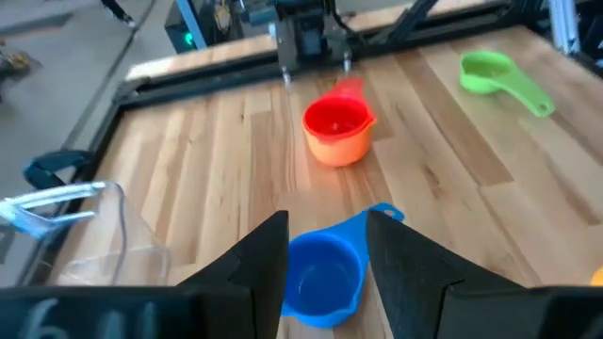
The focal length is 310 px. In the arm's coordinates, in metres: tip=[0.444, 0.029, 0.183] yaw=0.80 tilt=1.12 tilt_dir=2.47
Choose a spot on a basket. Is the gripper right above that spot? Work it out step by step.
Basket: at (89, 234)
Where the gripper would land: below the image
Offset right in the image: about -0.325 m
Offset up in the image: about 0.146 m
Image right, in the arm's axes = (cos(yaw), sin(yaw)) = (cos(0.80), sin(0.80)) = (0.697, 0.717)
Image up, in the arm's axes = (-sin(yaw), cos(yaw)) = (-0.717, 0.697)
Move = offset right * image right + offset up * image up = -0.325 * (0.697, 0.717) + 0.146 * (-0.717, 0.697) = (-0.331, -0.131) m
Target = tip + move = (0.444, 0.029) + (-0.331, -0.131) = (0.113, -0.102) m
Length of the move = sqrt((-0.331)^2 + (-0.131)^2) = 0.356 m
Lined up (within 0.02 m)? 0.356 >= 0.02, so no
